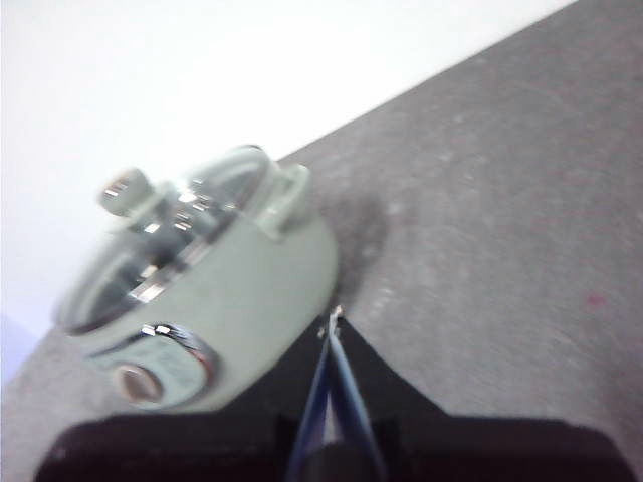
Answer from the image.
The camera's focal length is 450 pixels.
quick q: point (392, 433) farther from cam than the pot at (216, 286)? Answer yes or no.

No.

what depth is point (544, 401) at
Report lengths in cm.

25.1 centimetres.

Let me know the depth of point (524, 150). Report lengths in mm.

437 millimetres.

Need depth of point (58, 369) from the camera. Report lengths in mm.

715 millimetres.

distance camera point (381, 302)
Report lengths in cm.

39.0 centimetres.

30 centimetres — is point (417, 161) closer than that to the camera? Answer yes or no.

No.

